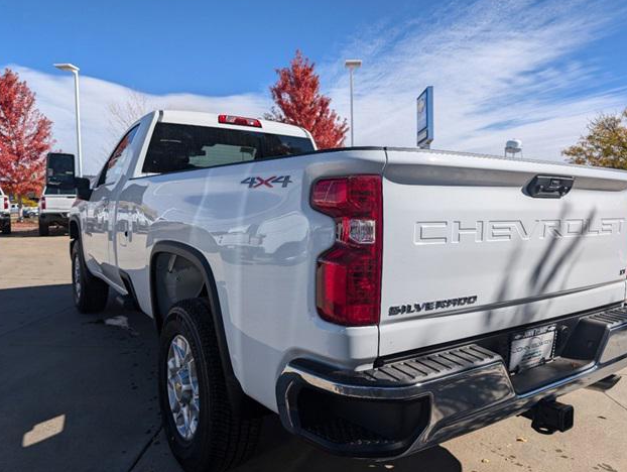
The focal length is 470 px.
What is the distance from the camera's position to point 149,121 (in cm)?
395

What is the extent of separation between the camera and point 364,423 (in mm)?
1694

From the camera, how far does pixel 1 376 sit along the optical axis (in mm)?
3861

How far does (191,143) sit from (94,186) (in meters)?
1.65

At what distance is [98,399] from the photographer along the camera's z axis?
342 centimetres

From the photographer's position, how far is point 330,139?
1833cm

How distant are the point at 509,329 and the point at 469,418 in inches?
22.7

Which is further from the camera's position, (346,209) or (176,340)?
(176,340)

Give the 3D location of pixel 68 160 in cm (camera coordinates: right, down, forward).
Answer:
(-261, -80, 500)

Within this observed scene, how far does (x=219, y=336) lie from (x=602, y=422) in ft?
8.67

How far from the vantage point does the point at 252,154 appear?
4.38m

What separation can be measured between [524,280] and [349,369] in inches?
39.7

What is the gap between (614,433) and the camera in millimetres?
2986

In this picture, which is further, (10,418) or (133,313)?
(133,313)

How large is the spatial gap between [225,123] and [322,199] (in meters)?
2.77

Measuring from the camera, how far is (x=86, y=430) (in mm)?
2996

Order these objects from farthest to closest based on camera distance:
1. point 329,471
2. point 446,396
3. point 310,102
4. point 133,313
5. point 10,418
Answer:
point 310,102 → point 133,313 → point 10,418 → point 329,471 → point 446,396

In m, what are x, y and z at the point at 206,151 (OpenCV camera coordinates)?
(-0.96, -0.75, 4.19)

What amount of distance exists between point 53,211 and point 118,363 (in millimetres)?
14436

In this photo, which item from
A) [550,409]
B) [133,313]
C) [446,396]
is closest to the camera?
[446,396]

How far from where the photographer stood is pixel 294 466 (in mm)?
2593

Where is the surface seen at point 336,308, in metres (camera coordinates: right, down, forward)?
(0.08, 0.26, 1.69)

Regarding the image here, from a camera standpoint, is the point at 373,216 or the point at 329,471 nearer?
the point at 373,216
